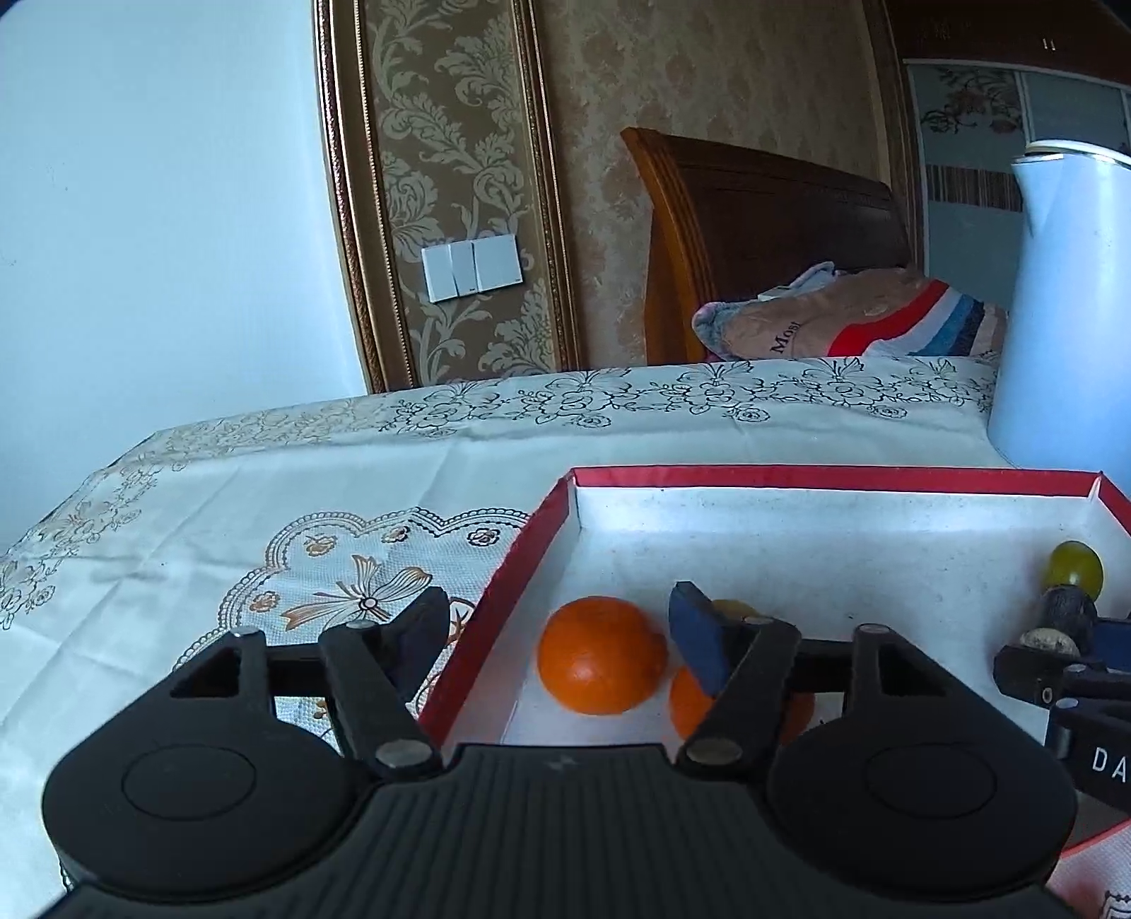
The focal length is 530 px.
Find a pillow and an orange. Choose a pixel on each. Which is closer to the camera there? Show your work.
Pillow: pixel (848, 318), depth: about 96.6 cm
Orange: pixel (601, 654), depth: about 16.1 cm
Depths: 16.1 < 96.6
Answer: orange
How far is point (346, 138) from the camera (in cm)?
62.5
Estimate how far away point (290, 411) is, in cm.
54.9
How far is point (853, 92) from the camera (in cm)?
163.8
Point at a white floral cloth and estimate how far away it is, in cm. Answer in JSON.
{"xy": [283, 495], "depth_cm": 35.4}
